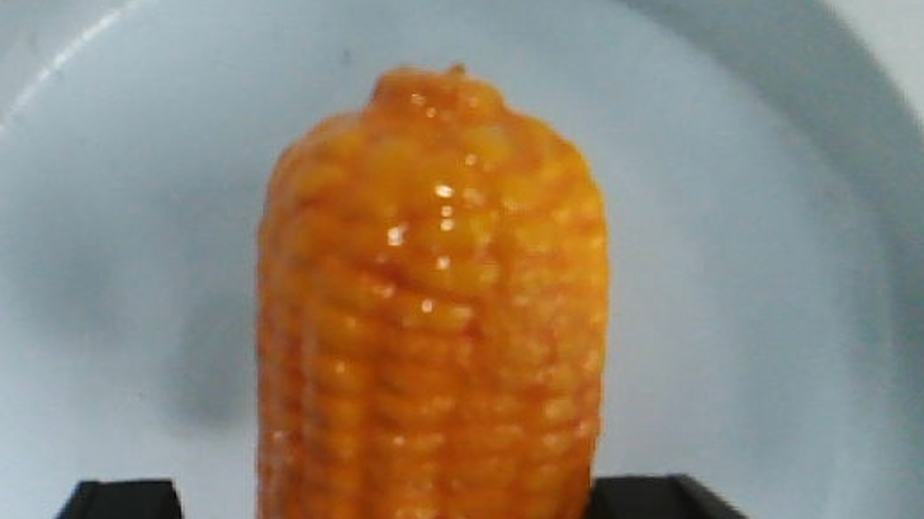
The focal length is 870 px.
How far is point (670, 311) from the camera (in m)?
0.136
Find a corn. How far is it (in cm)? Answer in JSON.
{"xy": [430, 402], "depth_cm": 9.3}
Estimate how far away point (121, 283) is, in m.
0.146
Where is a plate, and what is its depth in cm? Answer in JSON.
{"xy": [68, 260], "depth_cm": 14.7}
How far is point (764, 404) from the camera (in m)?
0.136
